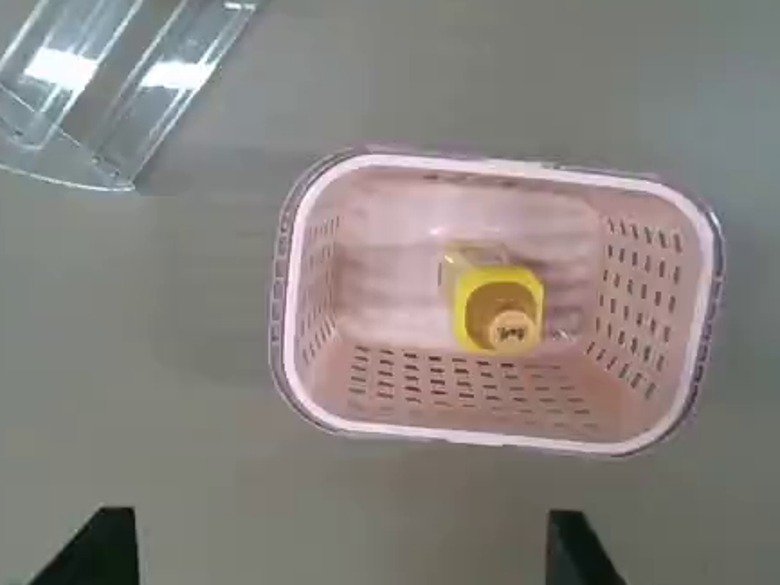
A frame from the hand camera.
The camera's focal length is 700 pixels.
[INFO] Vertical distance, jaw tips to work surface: 492 mm
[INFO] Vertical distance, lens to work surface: 635 mm
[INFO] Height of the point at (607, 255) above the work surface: 25 mm
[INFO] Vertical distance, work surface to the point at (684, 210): 174 mm
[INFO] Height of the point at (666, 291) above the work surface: 130 mm
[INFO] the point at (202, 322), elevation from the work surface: 0 mm
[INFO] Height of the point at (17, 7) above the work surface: 20 mm
